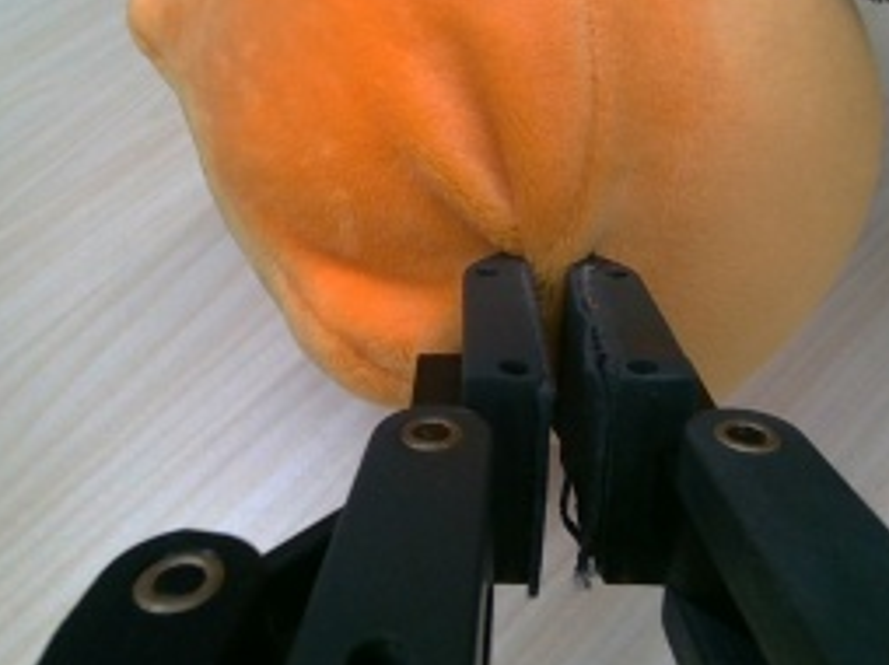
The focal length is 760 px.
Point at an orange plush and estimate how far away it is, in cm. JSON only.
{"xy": [523, 57], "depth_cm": 11.3}
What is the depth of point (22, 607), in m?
0.175
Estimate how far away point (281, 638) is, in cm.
6.2
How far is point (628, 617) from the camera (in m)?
0.152
